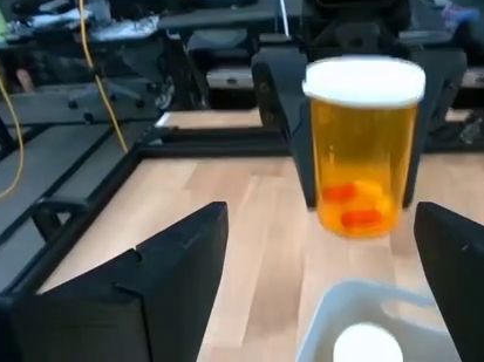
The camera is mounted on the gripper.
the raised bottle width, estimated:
4.0 cm.
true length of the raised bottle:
7.2 cm.
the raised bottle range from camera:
13.3 cm.
